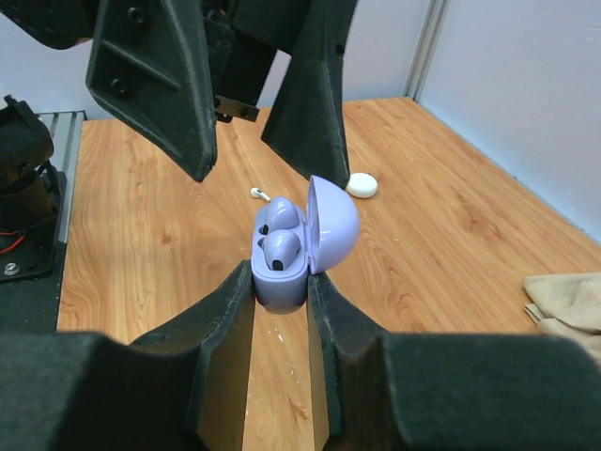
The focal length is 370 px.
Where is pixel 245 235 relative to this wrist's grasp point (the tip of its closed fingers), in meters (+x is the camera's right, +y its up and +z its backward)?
(-0.062, 0.003, -0.333)

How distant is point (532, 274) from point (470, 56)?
47.9 centimetres

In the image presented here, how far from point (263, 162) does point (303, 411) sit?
0.400 meters

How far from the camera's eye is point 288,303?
12.9cm

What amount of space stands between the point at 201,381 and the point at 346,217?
78mm

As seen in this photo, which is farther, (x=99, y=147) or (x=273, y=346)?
(x=99, y=147)

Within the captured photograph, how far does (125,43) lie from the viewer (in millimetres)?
150

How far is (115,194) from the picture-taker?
0.519 metres

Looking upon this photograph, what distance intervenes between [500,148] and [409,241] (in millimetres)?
355

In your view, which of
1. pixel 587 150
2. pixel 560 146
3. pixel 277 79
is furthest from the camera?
pixel 277 79

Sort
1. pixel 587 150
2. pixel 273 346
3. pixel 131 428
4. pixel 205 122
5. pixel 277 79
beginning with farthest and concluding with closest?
pixel 277 79
pixel 587 150
pixel 273 346
pixel 205 122
pixel 131 428

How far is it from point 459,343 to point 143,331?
38.8cm

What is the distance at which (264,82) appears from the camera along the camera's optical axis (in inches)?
8.52

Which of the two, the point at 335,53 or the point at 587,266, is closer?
the point at 335,53

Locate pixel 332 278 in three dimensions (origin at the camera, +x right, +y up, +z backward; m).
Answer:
(0.042, -0.067, -0.442)

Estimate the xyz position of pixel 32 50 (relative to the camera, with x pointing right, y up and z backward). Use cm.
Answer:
(-43.9, 28.6, -59.8)

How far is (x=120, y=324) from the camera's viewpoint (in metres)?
0.370

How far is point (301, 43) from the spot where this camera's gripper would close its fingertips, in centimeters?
12.6

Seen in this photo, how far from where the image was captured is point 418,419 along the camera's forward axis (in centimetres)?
3.0

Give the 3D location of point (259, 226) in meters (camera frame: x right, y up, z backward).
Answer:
(-0.015, -0.002, -0.146)

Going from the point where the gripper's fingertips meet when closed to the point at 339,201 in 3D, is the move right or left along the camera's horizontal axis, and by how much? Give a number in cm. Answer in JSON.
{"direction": "right", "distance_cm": 2.1}

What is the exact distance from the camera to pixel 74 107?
676mm

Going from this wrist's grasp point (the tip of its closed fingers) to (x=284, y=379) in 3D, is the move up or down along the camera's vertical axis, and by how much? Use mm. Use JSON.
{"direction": "down", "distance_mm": 128}

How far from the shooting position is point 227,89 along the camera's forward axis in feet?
0.686

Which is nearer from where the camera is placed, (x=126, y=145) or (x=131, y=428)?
(x=131, y=428)

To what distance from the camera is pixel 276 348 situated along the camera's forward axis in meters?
0.368
